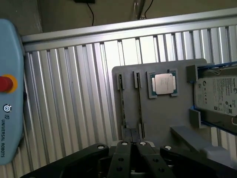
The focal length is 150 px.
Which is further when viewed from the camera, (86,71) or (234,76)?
(86,71)

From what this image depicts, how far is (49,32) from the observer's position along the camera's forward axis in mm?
321

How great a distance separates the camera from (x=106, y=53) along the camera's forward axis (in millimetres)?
324

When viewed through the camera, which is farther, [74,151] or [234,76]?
[74,151]

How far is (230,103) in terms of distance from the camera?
214mm

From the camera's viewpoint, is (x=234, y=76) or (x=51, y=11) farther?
(x=51, y=11)

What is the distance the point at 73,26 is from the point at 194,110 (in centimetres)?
114.6

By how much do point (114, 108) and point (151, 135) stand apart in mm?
103

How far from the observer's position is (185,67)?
12.45 inches

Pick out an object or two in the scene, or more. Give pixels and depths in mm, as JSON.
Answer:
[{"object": "grey tray", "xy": [162, 122], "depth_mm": 320}, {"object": "ram", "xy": [123, 102], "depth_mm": 318}]

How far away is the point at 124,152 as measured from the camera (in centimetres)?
9.5

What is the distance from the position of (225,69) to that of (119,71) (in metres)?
0.19

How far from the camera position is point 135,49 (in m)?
0.32

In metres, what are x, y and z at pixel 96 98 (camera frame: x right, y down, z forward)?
(-0.049, 0.018, 0.328)

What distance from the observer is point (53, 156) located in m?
0.33

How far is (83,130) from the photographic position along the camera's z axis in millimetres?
330

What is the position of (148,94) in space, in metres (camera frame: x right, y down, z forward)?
(0.066, 0.008, 0.317)

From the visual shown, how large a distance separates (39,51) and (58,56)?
0.04 meters
